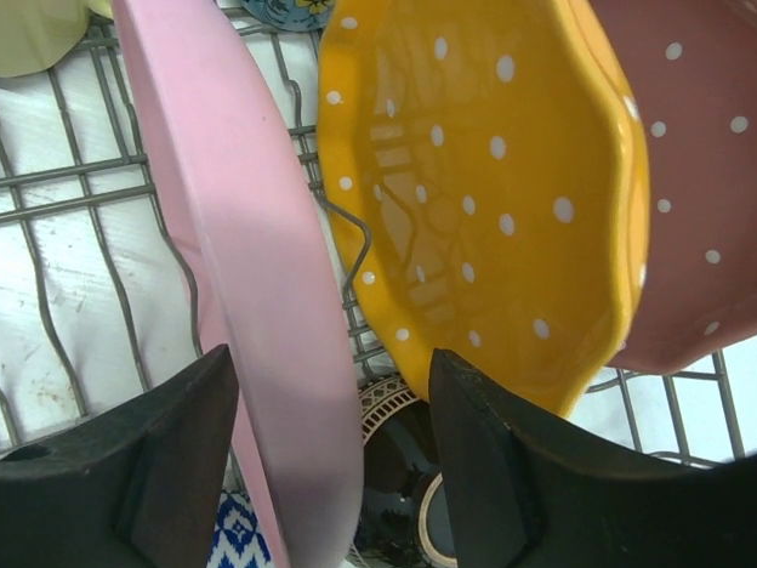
Q1. From the gripper's fingertips, which is farther away: the reddish dotted scalloped plate at (730,193) or the orange dotted plate at (474,205)?
[1] the reddish dotted scalloped plate [2] the orange dotted plate
A1. 1

Q2. With the pink plate at (257,242) as the reference, is the orange dotted plate at (474,205) to its left or right in the image?
[1] left [2] right
A2. 2

Q3. What depth direction, closer to the camera or farther from it, takes the reddish dotted scalloped plate at (730,193) to the pink plate at (257,242)?
[1] closer [2] farther
A3. 1

